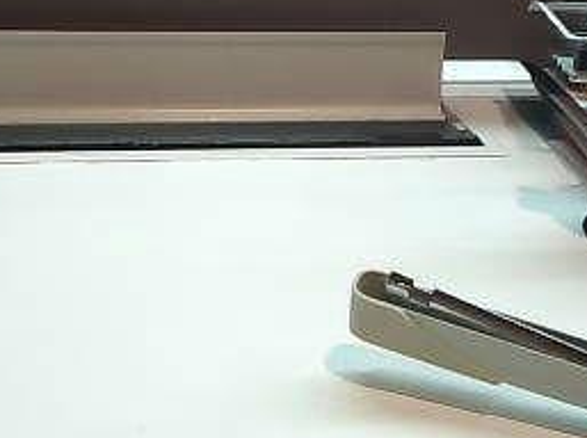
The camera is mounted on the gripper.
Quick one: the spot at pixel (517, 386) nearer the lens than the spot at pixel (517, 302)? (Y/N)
Y

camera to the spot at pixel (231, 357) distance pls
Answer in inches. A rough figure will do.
Estimated at 18 inches.

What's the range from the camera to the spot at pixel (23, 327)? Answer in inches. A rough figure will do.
It's about 18 inches away.

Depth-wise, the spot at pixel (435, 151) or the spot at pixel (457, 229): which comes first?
I'd say the spot at pixel (457, 229).

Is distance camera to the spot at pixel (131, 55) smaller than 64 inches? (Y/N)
Y

